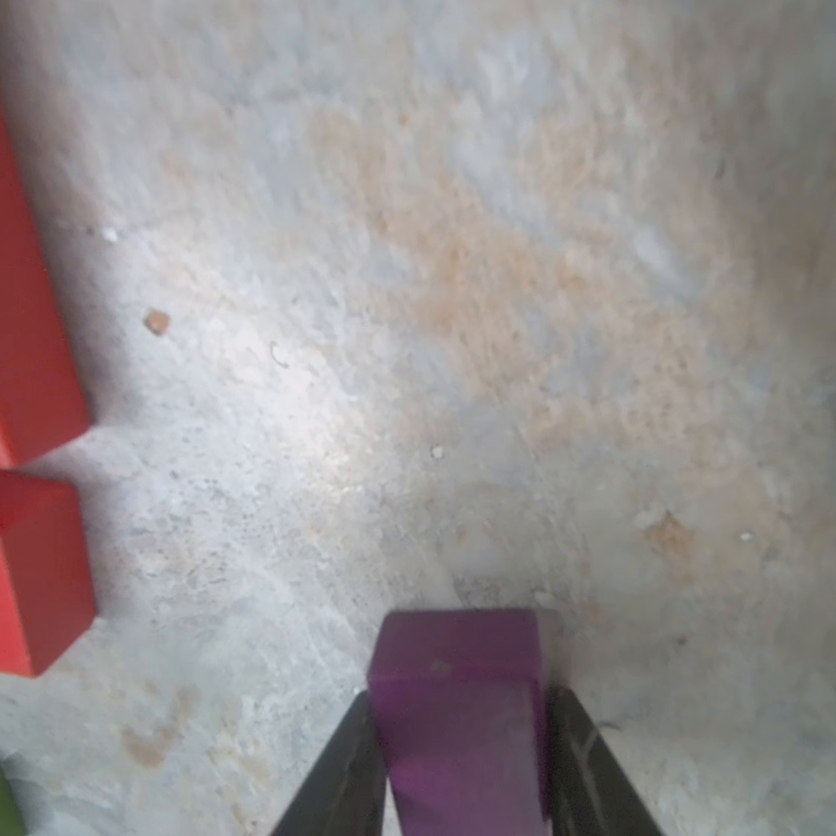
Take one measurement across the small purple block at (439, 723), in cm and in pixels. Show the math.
Physical size ≈ 2.9 cm
Endpoints: (376, 725), (545, 722)
Apparent size = sqrt((545 - 376)^2 + (725 - 722)^2) = 169 px
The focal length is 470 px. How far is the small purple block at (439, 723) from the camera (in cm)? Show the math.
Depth = focal length * physical size / apparent size = 470 * 2.9 / 169 = 8.1 cm
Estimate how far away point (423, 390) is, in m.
0.077
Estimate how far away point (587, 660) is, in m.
0.094
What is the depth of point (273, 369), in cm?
7.8
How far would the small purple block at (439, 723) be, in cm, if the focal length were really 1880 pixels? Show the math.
Depth = focal length * physical size / apparent size = 1880 * 2.9 / 169 = 32.3 cm
